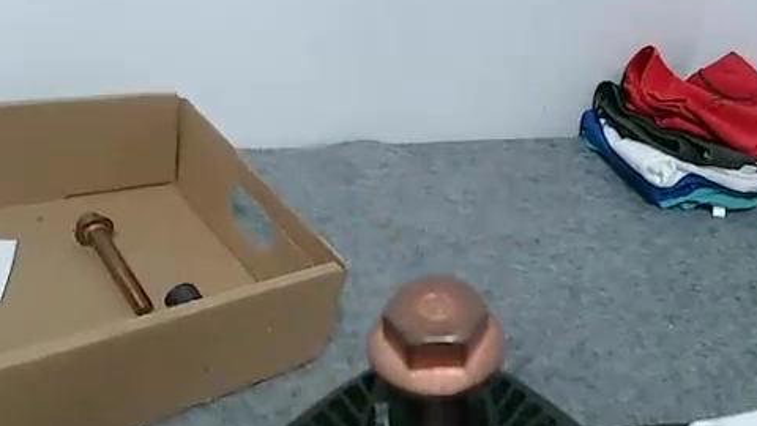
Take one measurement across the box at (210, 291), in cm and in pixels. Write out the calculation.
Physical size ≈ 17.1 cm
Edge pixels: (7, 291), (339, 291)
Size in the image = 339 - 7 = 332 px
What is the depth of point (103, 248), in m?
0.394
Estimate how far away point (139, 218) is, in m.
0.441
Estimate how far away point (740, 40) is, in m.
0.755
